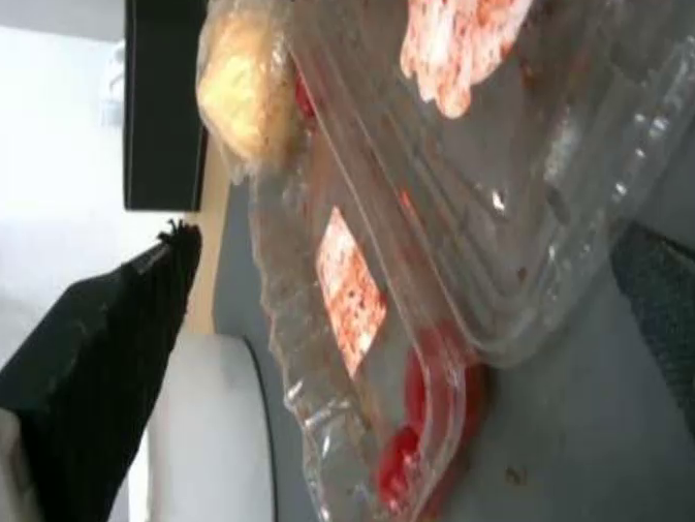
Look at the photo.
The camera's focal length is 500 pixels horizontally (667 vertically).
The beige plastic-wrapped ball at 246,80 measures 5.9 cm across.
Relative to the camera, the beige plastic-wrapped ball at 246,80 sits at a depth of 29.8 cm.
